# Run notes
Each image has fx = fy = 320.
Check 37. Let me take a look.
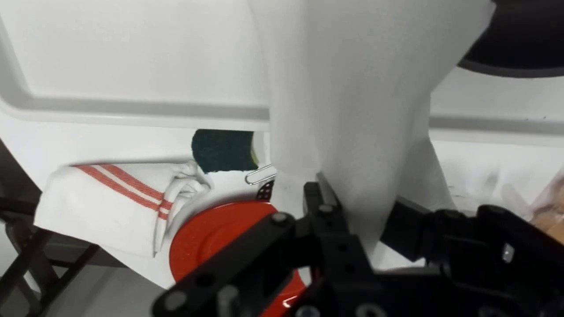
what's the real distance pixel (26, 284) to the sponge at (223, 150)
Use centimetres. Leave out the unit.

90.2

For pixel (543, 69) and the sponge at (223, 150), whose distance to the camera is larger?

sponge at (223, 150)

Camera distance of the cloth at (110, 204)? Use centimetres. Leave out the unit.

37.9

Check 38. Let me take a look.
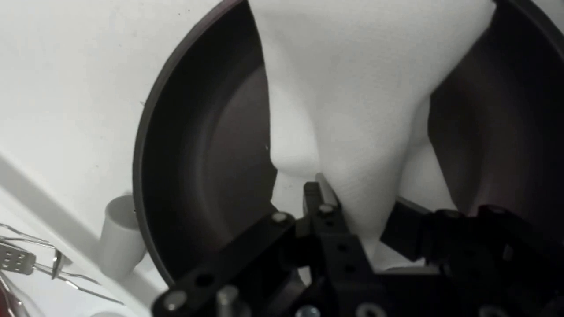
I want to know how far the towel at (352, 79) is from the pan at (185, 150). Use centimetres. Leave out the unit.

17.3

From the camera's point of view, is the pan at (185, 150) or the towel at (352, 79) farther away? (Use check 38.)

pan

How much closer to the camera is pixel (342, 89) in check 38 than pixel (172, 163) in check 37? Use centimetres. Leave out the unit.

24.7

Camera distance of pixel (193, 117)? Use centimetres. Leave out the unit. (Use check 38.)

25.3

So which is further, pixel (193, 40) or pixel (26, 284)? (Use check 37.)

pixel (26, 284)

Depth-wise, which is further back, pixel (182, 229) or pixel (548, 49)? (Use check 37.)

pixel (182, 229)

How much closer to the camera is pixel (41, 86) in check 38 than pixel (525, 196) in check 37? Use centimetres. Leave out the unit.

10.2

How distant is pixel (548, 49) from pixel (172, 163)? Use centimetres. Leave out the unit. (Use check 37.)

36.0

